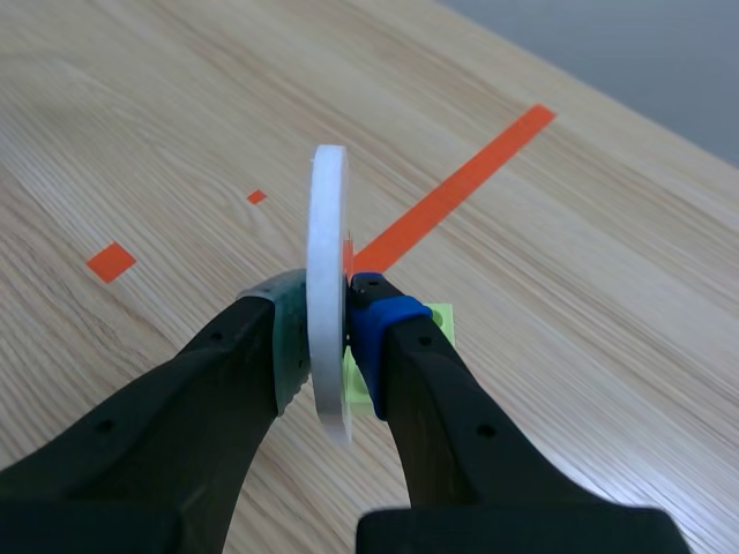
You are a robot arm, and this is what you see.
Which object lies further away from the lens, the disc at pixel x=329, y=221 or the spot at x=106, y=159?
spot at x=106, y=159
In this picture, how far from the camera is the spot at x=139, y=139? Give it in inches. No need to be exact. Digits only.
12
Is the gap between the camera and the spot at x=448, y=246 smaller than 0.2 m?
No.
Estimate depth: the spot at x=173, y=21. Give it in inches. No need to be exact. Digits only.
15
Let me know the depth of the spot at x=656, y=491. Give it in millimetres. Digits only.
219
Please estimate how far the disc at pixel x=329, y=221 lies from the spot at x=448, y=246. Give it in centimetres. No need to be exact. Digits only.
20
